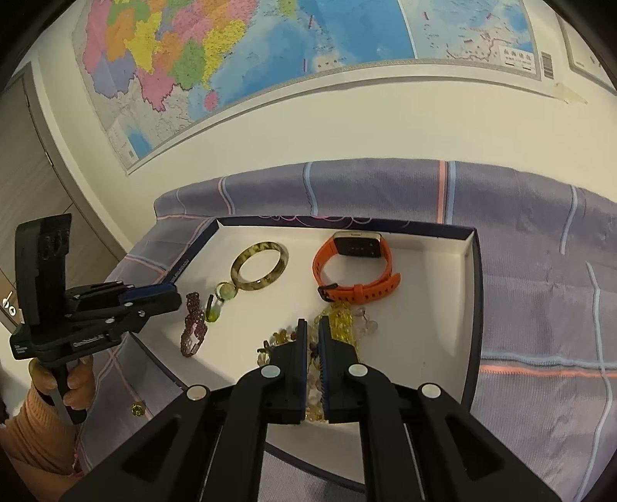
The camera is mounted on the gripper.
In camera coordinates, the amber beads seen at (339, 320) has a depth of 15 centimetres.
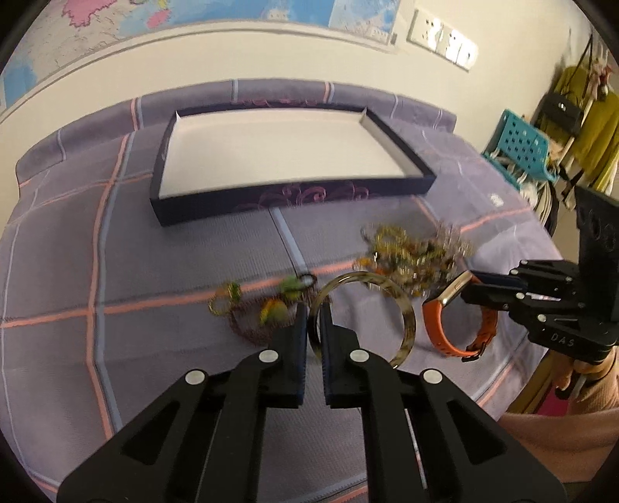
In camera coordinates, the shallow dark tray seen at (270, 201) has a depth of 20 centimetres.
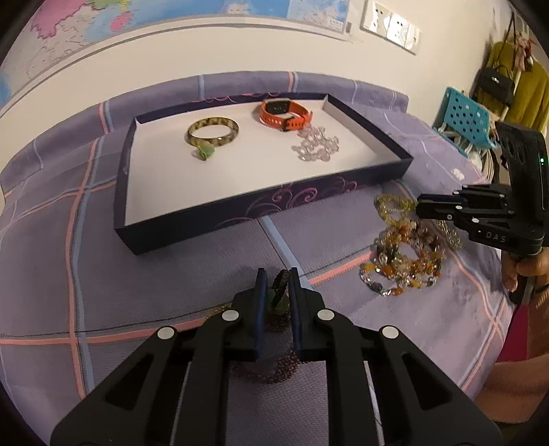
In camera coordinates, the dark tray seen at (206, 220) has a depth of 14 centimetres.
